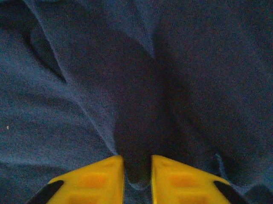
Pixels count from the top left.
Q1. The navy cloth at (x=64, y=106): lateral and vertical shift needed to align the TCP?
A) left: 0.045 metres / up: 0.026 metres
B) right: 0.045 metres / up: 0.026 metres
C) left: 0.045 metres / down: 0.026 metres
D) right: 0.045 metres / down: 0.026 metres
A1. A

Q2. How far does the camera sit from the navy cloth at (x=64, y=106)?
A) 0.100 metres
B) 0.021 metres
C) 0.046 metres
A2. A

